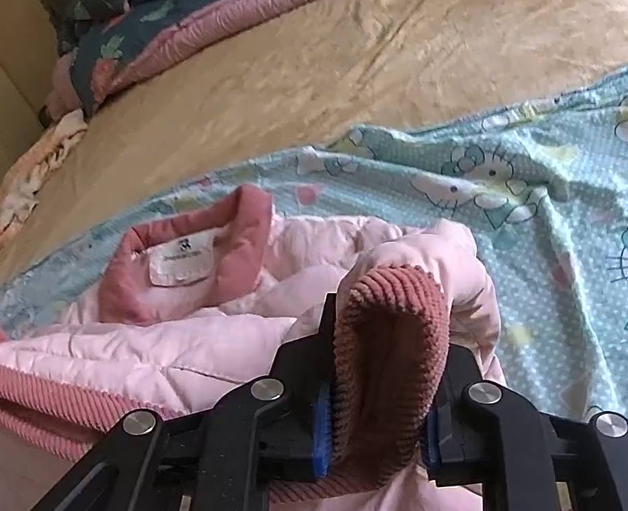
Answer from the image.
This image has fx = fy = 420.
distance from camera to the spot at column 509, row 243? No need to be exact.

~303 mm

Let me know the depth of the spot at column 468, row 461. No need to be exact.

~63 mm

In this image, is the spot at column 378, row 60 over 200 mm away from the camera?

yes

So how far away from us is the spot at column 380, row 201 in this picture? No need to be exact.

~391 mm

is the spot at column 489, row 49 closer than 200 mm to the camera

no

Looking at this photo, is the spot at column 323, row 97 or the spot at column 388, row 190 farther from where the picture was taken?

the spot at column 323, row 97

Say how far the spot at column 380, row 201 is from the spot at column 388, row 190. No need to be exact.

~14 mm

